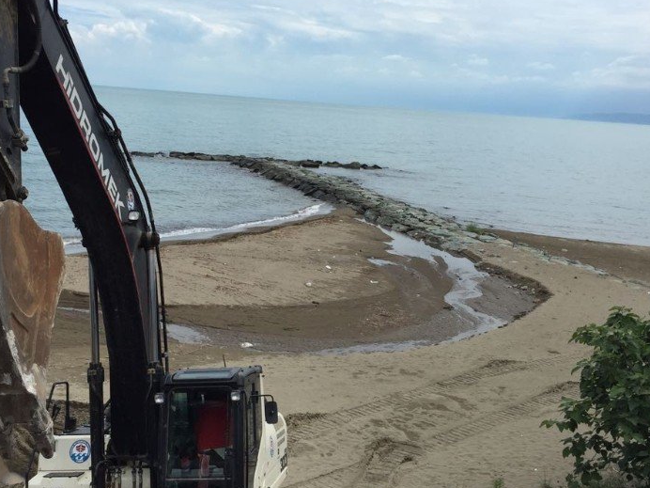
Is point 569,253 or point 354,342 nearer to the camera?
point 354,342

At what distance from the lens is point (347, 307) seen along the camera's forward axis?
22.7 meters

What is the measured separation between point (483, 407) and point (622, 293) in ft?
41.1

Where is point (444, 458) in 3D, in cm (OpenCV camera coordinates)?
(181, 325, 1299)

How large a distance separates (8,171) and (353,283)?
21.3 meters

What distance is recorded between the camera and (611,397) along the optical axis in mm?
8807

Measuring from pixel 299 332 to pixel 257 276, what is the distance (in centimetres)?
491

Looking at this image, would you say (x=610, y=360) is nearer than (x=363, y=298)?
Yes

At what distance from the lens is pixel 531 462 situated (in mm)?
12599

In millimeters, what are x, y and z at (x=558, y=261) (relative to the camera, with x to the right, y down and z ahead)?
(8557, 660, 31788)

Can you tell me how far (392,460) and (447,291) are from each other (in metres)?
13.7

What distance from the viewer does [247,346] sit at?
62.0 ft

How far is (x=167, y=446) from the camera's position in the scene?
6962mm

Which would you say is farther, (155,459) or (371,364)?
(371,364)

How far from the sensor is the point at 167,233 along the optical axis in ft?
113

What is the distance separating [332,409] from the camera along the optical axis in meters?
14.9

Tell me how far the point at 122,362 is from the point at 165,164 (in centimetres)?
5914

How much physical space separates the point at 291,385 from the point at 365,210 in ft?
91.6

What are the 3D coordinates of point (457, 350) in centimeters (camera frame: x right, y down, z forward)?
(296, 238, 1918)

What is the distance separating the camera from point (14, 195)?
4472 mm

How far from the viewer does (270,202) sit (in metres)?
47.3

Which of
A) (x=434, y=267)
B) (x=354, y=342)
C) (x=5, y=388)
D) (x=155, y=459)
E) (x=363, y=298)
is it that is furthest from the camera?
(x=434, y=267)

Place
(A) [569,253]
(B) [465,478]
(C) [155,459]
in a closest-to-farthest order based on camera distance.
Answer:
1. (C) [155,459]
2. (B) [465,478]
3. (A) [569,253]
